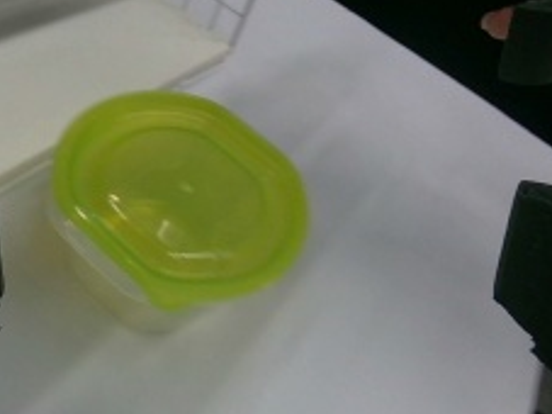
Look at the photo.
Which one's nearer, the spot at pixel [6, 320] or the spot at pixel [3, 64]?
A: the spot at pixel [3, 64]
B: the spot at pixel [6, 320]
B
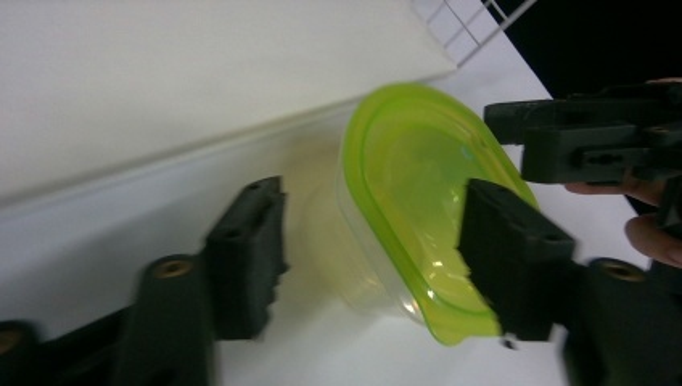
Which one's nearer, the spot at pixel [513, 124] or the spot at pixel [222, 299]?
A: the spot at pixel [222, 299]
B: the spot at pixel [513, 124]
A
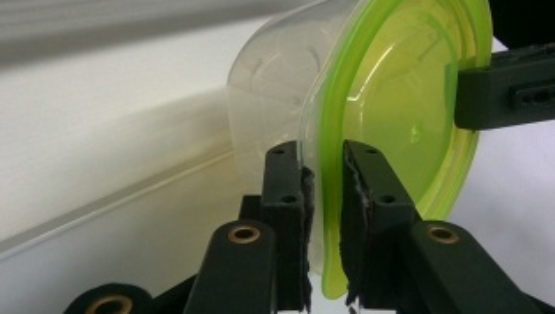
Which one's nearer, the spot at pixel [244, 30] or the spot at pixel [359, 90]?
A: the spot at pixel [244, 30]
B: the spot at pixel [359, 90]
B
